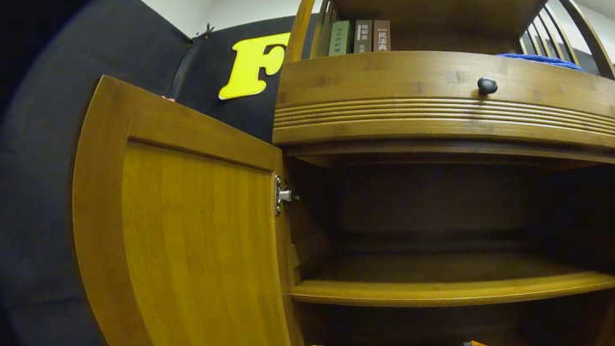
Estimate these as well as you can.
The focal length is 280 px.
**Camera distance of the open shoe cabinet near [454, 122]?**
11.6in

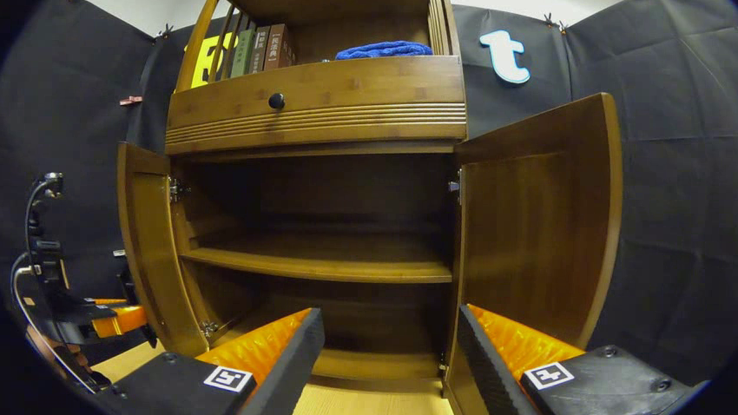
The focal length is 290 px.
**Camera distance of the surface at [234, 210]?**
27.8in

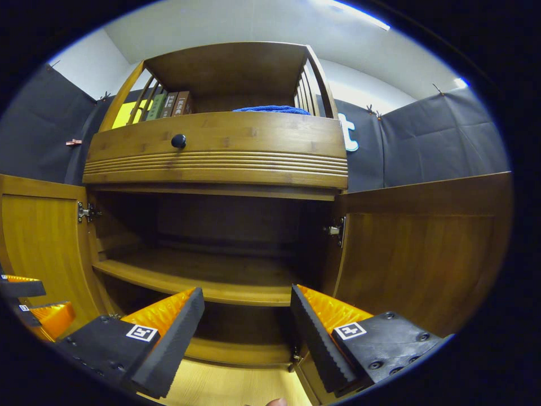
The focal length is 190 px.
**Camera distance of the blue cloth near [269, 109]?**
14.4in

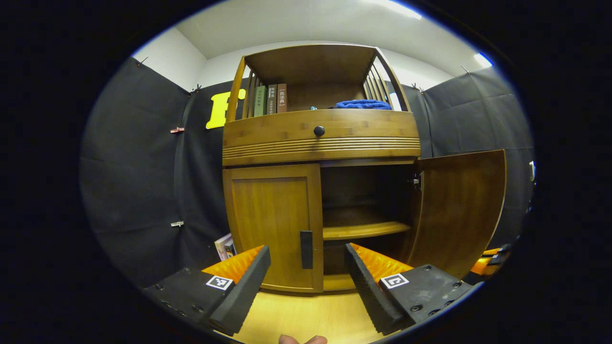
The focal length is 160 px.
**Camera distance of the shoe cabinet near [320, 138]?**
14.4in

